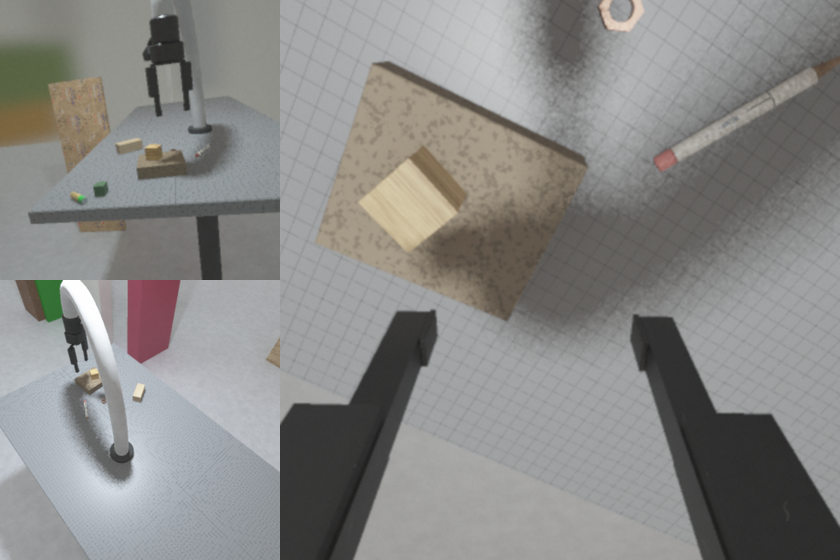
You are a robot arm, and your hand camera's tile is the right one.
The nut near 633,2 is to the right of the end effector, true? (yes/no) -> yes
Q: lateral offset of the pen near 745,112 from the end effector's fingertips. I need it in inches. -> 4.4 in right
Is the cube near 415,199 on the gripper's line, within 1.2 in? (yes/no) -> no
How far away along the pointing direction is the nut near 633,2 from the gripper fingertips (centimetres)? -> 13.1 cm
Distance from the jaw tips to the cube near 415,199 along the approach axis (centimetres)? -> 7.4 cm
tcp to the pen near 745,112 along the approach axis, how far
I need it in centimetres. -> 13.2 cm
